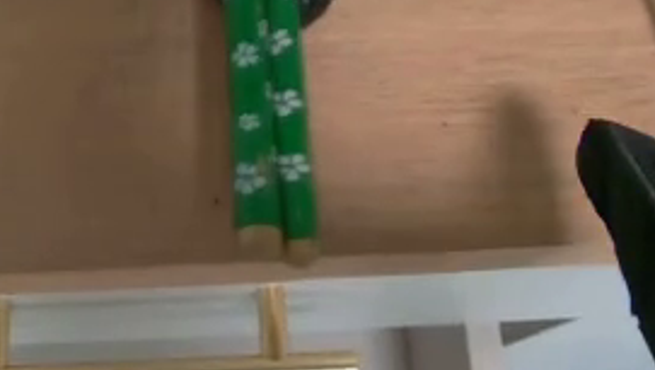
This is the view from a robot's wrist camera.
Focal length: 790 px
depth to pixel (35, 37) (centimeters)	16
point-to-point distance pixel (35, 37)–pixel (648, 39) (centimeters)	14
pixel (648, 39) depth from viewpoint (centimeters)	19
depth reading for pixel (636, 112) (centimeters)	18
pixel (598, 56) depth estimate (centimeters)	18
